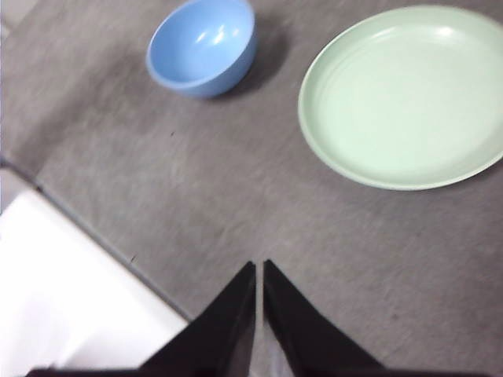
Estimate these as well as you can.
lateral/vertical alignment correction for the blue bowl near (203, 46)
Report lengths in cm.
7.2 cm to the left / 7.6 cm up
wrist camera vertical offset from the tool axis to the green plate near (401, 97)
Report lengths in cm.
2.7 cm up
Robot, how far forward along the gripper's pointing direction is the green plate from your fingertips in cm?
approx. 25.8 cm
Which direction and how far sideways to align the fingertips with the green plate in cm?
14.2 cm to the right
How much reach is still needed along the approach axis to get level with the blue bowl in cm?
approx. 40.0 cm
